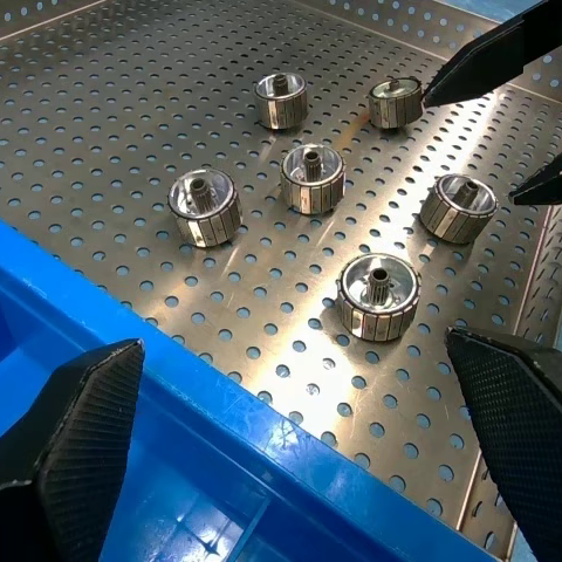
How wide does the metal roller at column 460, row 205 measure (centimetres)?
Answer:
3.2
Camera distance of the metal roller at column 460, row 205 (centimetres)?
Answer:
24.4
